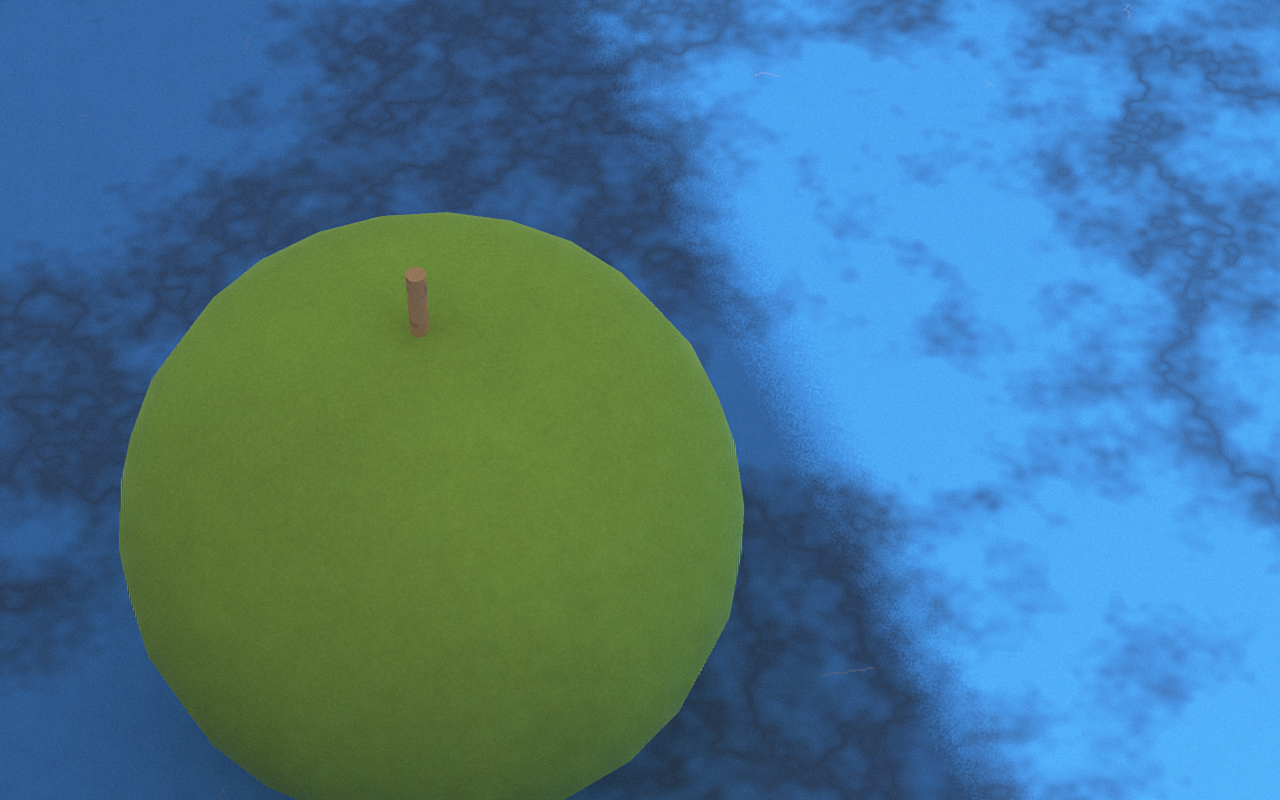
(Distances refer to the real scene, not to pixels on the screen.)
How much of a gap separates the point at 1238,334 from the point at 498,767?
0.529 feet

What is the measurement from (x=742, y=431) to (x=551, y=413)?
0.10m

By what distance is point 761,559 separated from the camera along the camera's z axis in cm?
44.6

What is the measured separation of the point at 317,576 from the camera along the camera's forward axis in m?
0.36

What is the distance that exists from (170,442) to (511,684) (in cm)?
5.4

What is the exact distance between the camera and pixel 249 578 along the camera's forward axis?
36.6cm

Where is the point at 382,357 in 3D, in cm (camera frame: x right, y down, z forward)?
(-3.2, -0.5, 37.0)

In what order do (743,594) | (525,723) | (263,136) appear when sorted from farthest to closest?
(263,136) > (743,594) > (525,723)

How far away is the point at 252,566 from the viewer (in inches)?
14.41

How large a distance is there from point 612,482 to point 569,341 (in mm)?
19

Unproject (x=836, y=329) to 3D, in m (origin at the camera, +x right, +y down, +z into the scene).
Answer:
(0.031, -0.011, 0.476)

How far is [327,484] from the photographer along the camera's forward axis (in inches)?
14.32

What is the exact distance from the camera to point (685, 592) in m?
0.38

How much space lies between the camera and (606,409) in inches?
14.67

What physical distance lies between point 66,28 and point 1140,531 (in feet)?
0.68

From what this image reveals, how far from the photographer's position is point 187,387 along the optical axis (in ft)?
1.25

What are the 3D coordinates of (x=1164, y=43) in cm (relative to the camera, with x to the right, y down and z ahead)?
(9.1, -6.2, 51.9)

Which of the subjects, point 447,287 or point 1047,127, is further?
point 1047,127

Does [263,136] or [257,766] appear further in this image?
[263,136]

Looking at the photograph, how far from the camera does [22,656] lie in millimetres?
434

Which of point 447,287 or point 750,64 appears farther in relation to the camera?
point 750,64

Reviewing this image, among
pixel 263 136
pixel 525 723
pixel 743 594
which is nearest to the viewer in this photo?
pixel 525 723

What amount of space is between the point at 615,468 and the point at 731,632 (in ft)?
0.24
